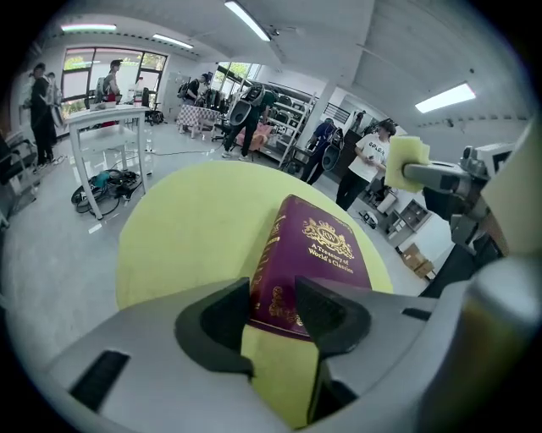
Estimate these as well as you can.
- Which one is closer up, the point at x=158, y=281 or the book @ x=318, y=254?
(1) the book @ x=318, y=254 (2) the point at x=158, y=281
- 2
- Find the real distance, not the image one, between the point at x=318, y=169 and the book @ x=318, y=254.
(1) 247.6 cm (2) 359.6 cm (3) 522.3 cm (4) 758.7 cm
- 1
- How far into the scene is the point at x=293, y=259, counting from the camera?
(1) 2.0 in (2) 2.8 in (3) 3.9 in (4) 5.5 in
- 4
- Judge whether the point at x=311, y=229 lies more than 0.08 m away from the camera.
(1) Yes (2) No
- 1
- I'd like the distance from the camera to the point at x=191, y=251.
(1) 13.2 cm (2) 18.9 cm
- 1
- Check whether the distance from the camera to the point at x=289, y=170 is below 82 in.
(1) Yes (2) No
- 2
